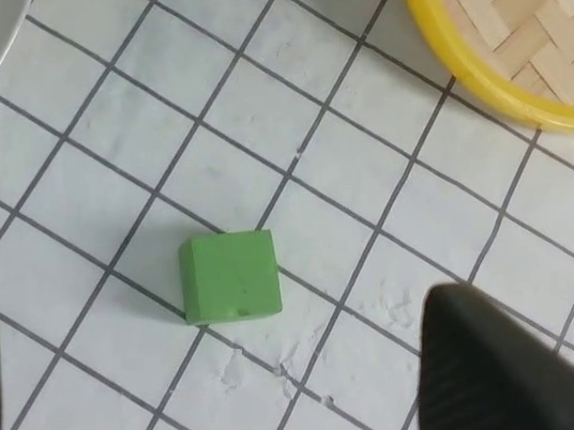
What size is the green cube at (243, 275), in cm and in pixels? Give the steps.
True size ≈ 3.9 cm
Opposite edges: (182, 282), (277, 272)
Size in pixels = √((277 − 182)² + (282 − 272)²) = 96 px
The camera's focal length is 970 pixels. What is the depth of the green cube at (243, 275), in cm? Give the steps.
Distance = focal length × true size ÷ size in pixels = 970 × 3.9 ÷ 96 = 39.4 cm
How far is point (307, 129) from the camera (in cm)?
45.5
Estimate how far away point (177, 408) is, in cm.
40.6
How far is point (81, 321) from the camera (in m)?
0.411
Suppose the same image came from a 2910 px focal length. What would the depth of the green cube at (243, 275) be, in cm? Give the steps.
Distance = focal length × true size ÷ size in pixels = 2910 × 3.9 ÷ 96 = 118.2 cm
